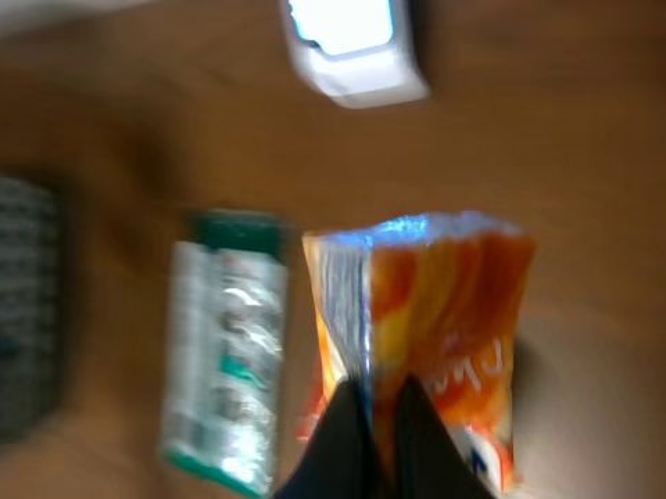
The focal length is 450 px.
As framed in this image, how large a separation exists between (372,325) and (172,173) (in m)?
0.52

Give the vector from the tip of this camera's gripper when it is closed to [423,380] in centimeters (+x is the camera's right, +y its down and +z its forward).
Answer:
(1.3, -0.4, 0.7)

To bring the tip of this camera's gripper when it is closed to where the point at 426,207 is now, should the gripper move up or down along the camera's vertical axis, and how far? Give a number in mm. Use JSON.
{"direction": "up", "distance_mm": 72}

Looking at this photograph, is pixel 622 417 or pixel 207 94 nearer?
pixel 622 417

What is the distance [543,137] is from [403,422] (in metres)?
0.34

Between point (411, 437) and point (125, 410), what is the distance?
0.64m

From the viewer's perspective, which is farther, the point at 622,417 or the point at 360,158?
the point at 360,158

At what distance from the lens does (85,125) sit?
0.64 metres

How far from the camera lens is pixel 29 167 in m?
0.70

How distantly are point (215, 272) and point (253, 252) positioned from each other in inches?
2.20

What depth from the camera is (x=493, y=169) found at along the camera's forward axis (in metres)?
0.37

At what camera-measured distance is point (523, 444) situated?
36.3 cm

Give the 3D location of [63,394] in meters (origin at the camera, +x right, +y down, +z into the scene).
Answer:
(-0.365, 0.197, 0.641)

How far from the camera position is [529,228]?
35.6 cm

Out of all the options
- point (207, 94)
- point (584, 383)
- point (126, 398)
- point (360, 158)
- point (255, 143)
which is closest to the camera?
point (584, 383)

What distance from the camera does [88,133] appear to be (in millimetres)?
634

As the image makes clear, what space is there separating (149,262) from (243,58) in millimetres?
272

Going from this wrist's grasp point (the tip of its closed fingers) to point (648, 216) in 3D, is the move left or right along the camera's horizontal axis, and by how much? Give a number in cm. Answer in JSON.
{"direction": "right", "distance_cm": 22.6}

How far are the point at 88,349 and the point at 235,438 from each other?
281 millimetres

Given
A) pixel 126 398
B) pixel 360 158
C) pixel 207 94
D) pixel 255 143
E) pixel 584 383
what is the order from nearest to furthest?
pixel 584 383
pixel 360 158
pixel 255 143
pixel 207 94
pixel 126 398

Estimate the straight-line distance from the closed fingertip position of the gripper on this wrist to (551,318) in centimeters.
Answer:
30.6

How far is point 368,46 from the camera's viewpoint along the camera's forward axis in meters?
0.35

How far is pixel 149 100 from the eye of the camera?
0.57 m

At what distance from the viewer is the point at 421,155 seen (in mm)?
400

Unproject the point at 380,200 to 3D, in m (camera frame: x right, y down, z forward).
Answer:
(0.046, -0.046, 0.421)

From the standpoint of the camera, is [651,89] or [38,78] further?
[38,78]

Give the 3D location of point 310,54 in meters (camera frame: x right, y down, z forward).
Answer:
(-0.018, -0.163, 0.378)
